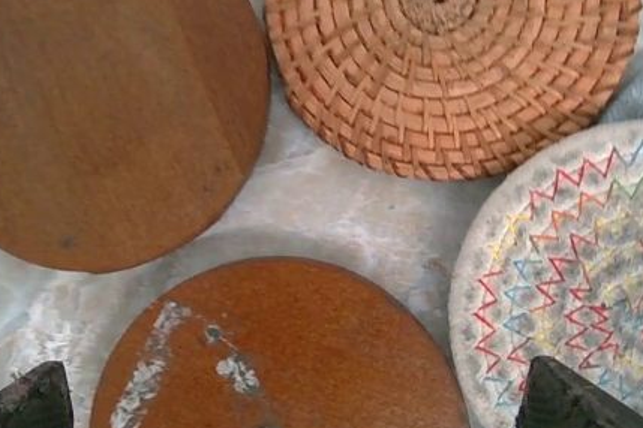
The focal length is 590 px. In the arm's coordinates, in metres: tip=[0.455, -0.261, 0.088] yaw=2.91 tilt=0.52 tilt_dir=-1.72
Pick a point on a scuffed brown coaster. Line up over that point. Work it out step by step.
Scuffed brown coaster: at (320, 344)
Spot straight below the gripper: (306, 315)
Gap right in the picture ≈ 0.004 m
Gap up in the picture ≈ -0.008 m
Picture right, in the arm's axes = (cos(yaw), sin(yaw)) = (cos(2.91), sin(2.91)) = (-0.973, 0.230)
Picture up, in the arm's axes = (-sin(yaw), cos(yaw)) = (-0.230, -0.973)
Move = gap right × picture right + gap up × picture up = 0.004 × (-0.973, 0.230) + (-0.008) × (-0.230, -0.973) = (-0.002, 0.009) m
Target = tip + move = (0.455, -0.261) + (-0.002, 0.009) = (0.453, -0.252) m
Length of the move = √((-0.002)² + 0.009²) = 0.009 m
Lined up already (within 0.02 m)? 0.009 < 0.02, so yes
